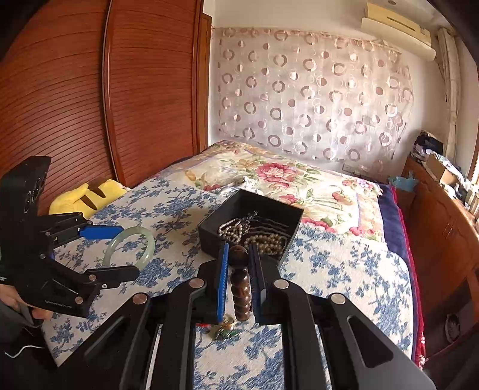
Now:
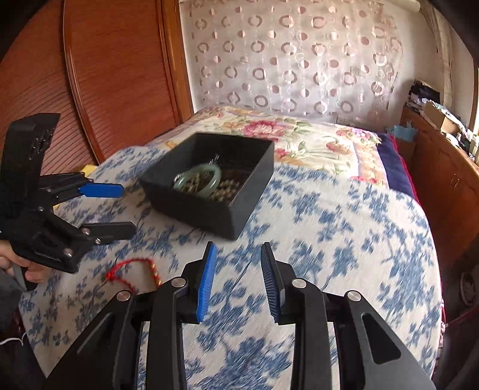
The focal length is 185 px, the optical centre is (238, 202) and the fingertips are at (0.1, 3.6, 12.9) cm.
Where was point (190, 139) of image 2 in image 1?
[235, 196]
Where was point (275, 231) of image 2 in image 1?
[299, 278]
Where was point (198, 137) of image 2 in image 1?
[242, 194]
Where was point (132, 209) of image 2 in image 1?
[179, 245]
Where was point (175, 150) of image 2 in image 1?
[224, 204]
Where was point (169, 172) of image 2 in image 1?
[218, 222]
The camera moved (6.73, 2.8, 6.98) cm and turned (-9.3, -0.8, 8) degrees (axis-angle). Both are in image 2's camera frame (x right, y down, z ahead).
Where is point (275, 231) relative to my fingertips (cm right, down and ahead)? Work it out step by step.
Same point in image 1: (299, 278)
Lens distortion: too large to triangulate
Estimated depth ≈ 19.5 cm
Right of the camera = (x − centre x) × depth / focal length = (275 − 238) × 19.5 / 185 = 3.9 cm
Down from the camera = (y − centre y) × depth / focal length = (231 − 202) × 19.5 / 185 = 3.1 cm
From the fingertips = (right, down, depth) − fingertips = (3.9, 3.1, 19.5) − (0.1, 3.6, 12.9) = (3.8, -0.5, 6.6) cm
Would closing now pinch that exact spot? no
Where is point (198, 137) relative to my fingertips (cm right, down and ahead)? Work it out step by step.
Same point in image 1: (242, 194)
Lens distortion: too large to triangulate
Estimated depth ≈ 27.2 cm
Right of the camera ≈ -6.3 cm
Down from the camera ≈ -10.1 cm
From the fingertips = (right, down, depth) − fingertips = (-6.3, -10.1, 27.2) − (0.1, 3.6, 12.9) = (-6.4, -13.7, 14.3) cm
Would closing now pinch that exact spot? no
